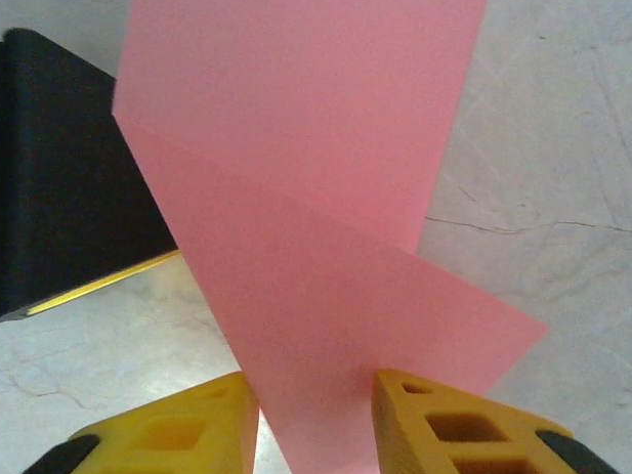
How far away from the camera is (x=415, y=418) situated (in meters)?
0.068

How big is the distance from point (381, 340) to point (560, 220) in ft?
0.216

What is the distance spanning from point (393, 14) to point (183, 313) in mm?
118

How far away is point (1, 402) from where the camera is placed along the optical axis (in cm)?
14.8

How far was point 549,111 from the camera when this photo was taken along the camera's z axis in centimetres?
12.2

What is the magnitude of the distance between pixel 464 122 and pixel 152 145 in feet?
0.301

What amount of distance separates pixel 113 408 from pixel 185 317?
0.044m

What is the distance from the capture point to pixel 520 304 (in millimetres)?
121

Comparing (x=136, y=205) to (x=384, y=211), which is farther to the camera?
(x=384, y=211)

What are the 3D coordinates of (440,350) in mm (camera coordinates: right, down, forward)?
(35, 32, 112)

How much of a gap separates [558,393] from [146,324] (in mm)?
134

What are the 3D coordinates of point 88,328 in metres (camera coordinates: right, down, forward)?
(-0.083, 0.033, 0.144)

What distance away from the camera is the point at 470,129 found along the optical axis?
0.125 metres

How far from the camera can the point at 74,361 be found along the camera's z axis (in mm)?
144

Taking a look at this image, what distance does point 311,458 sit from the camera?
11.0 cm

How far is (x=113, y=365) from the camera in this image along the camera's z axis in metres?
0.141

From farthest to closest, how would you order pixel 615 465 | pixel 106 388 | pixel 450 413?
pixel 106 388, pixel 615 465, pixel 450 413

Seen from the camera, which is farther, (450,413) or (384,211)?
(384,211)

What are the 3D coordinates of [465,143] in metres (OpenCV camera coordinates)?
(0.046, -0.029, 0.125)

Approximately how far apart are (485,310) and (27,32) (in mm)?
131

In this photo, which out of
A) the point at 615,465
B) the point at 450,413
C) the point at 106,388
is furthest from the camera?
the point at 106,388

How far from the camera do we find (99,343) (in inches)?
5.61

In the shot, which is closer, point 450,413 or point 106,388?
point 450,413
